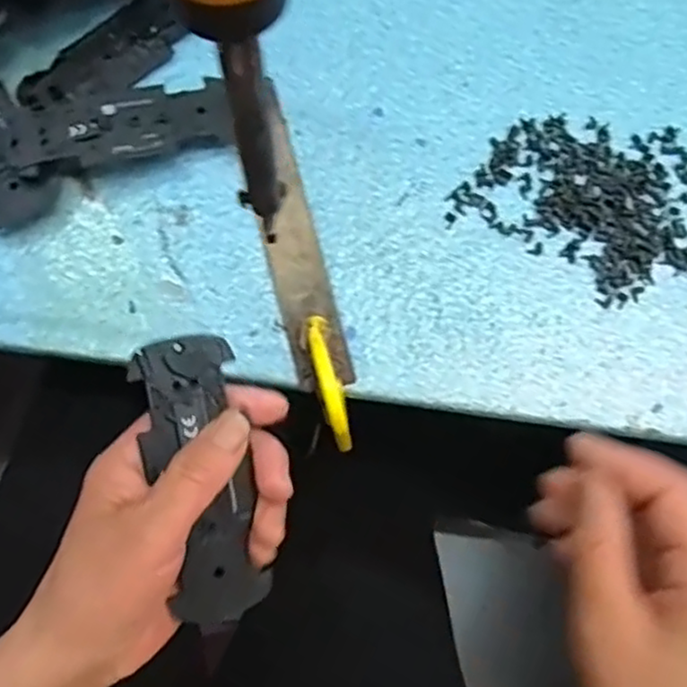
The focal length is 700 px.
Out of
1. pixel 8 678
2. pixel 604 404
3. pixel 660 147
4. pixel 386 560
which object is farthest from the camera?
pixel 386 560

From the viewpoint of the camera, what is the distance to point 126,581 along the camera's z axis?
27.2cm

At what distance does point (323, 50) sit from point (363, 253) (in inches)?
5.30

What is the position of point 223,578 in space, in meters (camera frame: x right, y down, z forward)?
(-0.054, 0.106, 0.316)

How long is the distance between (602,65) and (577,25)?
32 millimetres

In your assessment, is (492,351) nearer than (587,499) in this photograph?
No

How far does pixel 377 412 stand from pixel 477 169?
23.0 centimetres

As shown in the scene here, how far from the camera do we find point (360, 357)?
0.367m

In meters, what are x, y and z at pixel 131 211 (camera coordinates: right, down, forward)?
(-0.118, -0.074, 0.392)

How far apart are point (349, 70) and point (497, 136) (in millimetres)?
97

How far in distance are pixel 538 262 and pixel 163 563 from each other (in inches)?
9.60

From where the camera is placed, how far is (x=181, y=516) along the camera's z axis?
281 millimetres

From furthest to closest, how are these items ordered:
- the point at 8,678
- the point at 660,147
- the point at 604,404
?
the point at 660,147
the point at 604,404
the point at 8,678

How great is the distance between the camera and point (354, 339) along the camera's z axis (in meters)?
0.370

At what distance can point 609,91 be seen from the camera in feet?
1.354

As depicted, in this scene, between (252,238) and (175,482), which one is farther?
(252,238)

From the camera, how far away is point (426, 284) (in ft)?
1.245

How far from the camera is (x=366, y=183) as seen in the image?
0.397 meters

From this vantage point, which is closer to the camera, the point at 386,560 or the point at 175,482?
the point at 175,482

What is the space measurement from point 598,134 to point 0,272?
34.4 centimetres

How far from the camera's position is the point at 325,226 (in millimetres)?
388

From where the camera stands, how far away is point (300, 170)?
0.399 metres

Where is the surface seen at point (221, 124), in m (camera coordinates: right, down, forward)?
(-0.069, -0.124, 0.397)
